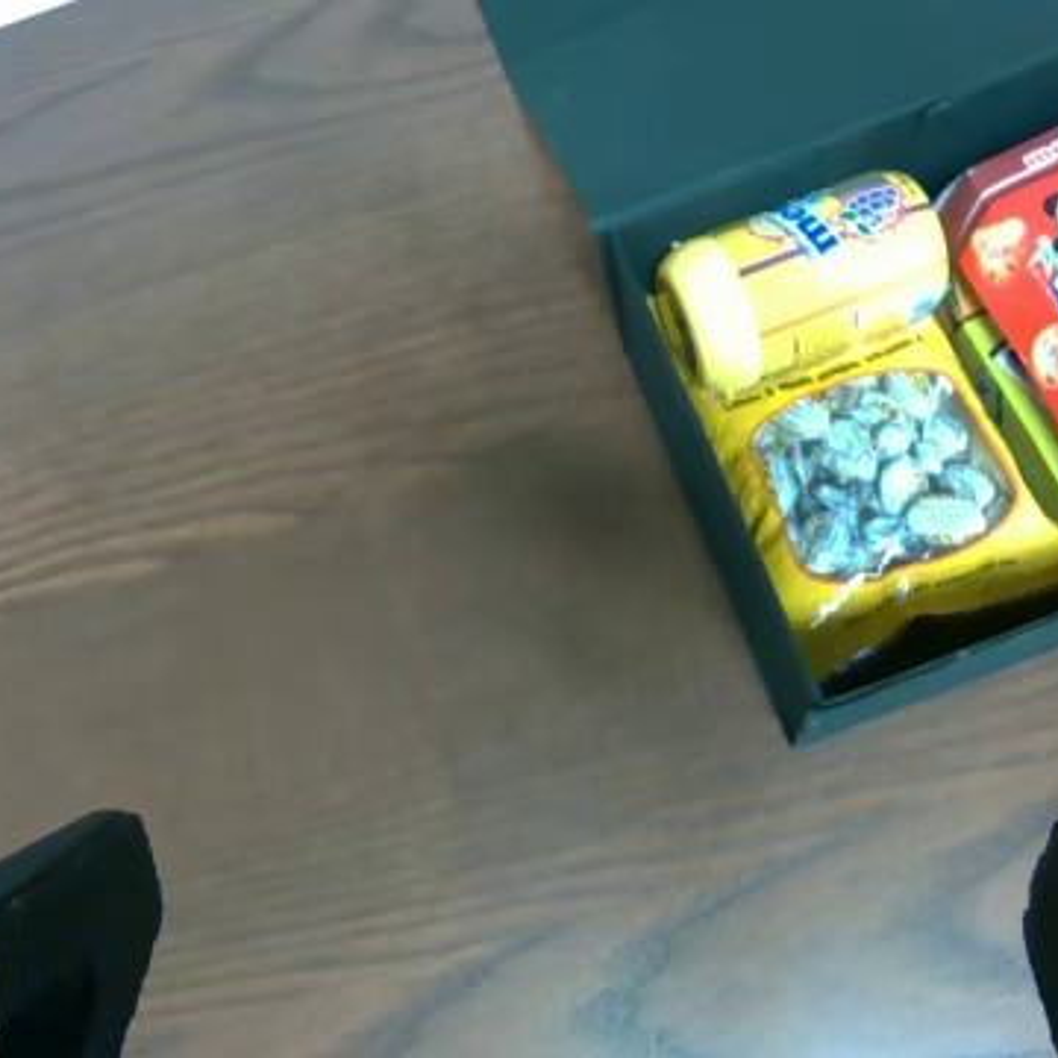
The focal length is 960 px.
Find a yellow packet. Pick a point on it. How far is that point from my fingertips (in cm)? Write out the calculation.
Where the fingertips would meet: pixel (574, 870), depth ≈ 9.5 cm
Yellow packet: pixel (906, 533), depth ≈ 32.9 cm
Forward = object depth − fingertip depth = 32.9 − 9.5 = 23.4 cm
Right of the fingertips ≈ 11.2 cm
Down from the fingertips ≈ -3.3 cm
Distance = √(forward² + right² + down²) = √(23.4² + 11.2² + (-3.3)²) = 26.2 cm
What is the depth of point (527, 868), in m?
0.34
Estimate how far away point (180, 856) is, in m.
0.37
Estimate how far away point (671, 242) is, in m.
0.35
